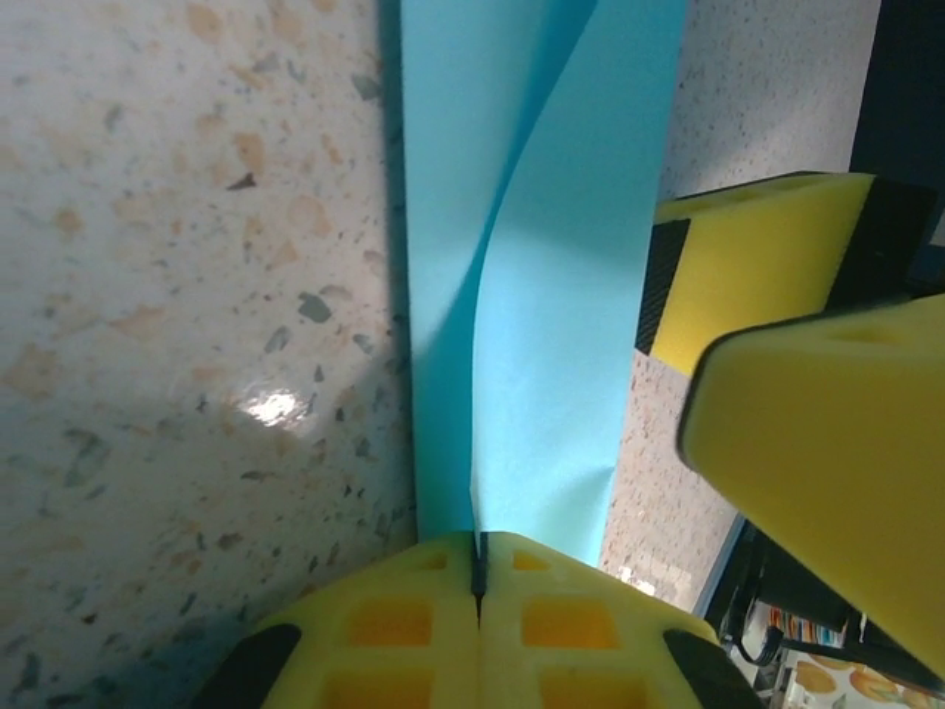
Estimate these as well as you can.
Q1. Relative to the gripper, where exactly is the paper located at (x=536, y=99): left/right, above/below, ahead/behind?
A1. Right 0.8cm, up 6.8cm, forward 2.7cm.

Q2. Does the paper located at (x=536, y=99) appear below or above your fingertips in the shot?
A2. Above.

